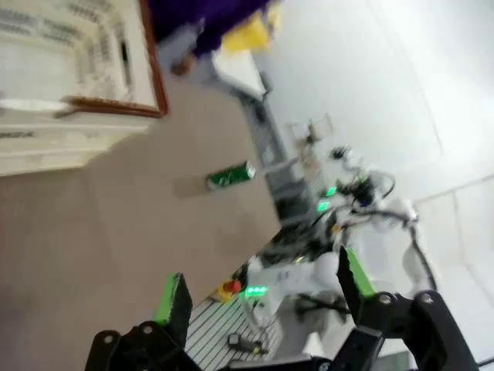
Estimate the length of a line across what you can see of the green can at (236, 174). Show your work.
True size: about 13.7 cm
Edges: (208, 184), (254, 168)
Size in the image = sqrt((254 - 208)^2 + (184 - 168)^2) = 49 px
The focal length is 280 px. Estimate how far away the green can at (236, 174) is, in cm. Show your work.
Distance = focal length * true size / size in the image = 280 * 13.7 / 49 = 78.3 cm
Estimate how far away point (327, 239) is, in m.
2.757
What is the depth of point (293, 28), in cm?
389.7
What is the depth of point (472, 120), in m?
3.001
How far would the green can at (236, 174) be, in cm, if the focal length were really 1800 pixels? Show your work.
Distance = focal length * true size / size in the image = 1800 * 13.7 / 49 = 503.3 cm
